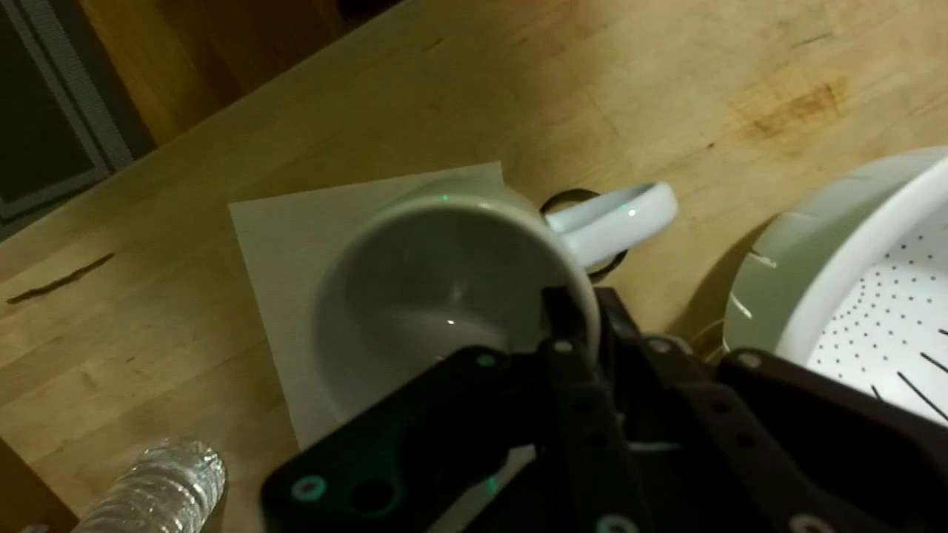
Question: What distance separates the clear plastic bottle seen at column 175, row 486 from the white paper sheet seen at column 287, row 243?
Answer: About 17.9 centimeters, straight-line.

